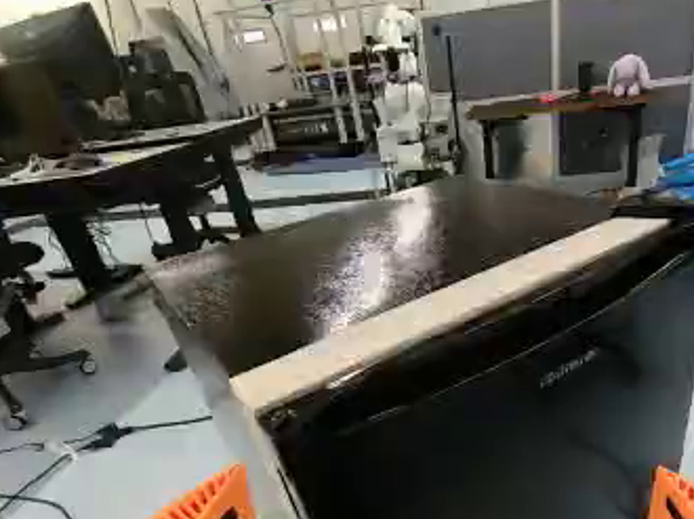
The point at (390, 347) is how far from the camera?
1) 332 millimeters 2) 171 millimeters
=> 1)
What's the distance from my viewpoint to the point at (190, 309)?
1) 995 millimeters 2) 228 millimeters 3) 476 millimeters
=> 3)
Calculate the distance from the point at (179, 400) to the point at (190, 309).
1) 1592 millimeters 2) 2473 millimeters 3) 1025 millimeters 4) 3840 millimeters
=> 1)
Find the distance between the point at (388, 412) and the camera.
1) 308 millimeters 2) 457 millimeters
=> 1)
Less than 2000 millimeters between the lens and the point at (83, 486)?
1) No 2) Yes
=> 2)
